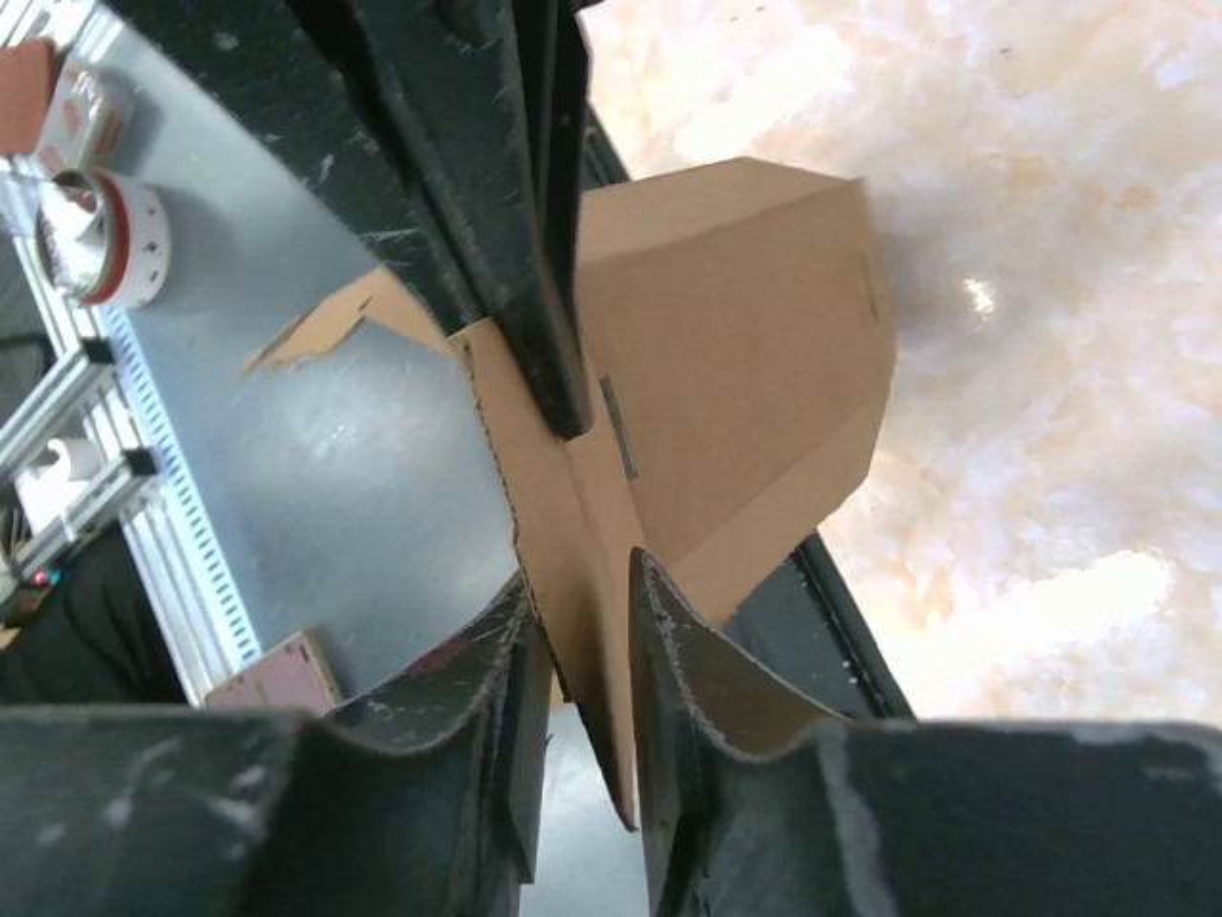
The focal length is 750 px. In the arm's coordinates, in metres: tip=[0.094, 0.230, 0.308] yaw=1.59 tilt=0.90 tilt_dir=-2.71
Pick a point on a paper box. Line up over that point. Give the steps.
Paper box: at (736, 304)
Where the gripper would land: (596, 564)
Gap right in the image ~ 0.000 m
Gap up in the image ~ 0.063 m
Image right, in the arm's axes = (cos(yaw), sin(yaw)) = (cos(1.59), sin(1.59)) = (-0.019, 1.000)
Image up, in the arm's axes = (-sin(yaw), cos(yaw)) = (-1.000, -0.019)
Move = gap right * image right + gap up * image up = 0.000 * (-0.019, 1.000) + 0.063 * (-1.000, -0.019) = (-0.063, -0.001) m
Target = tip + move = (0.094, 0.230) + (-0.063, -0.001) = (0.031, 0.229) m
Distance to move = sqrt((-0.063)**2 + (-0.001)**2) = 0.063 m
Already lined up (within 0.02 m)? 0.063 >= 0.02, so no
